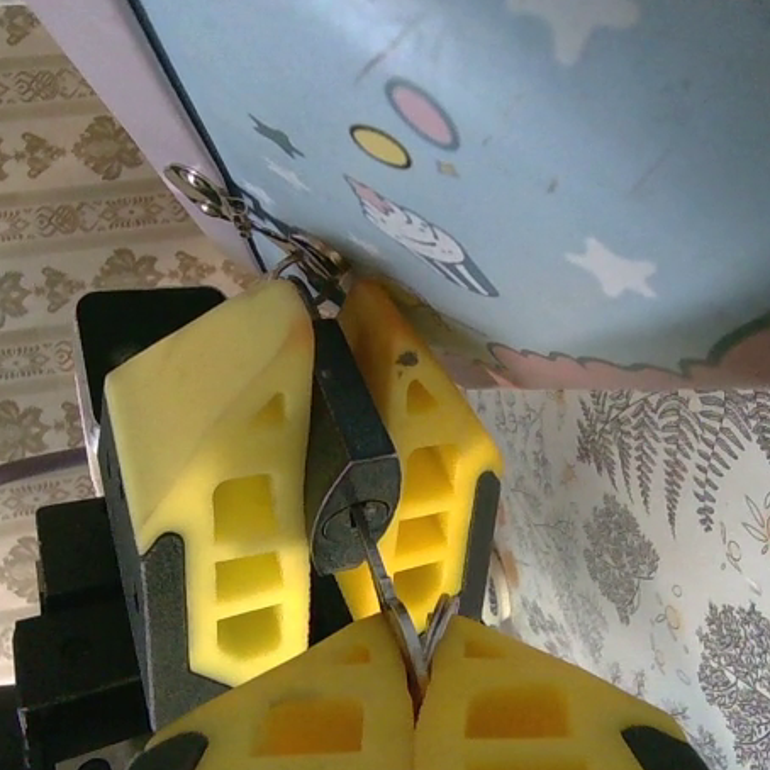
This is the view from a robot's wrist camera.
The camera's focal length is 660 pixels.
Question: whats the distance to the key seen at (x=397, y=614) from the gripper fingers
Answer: Around 0.011 meters.

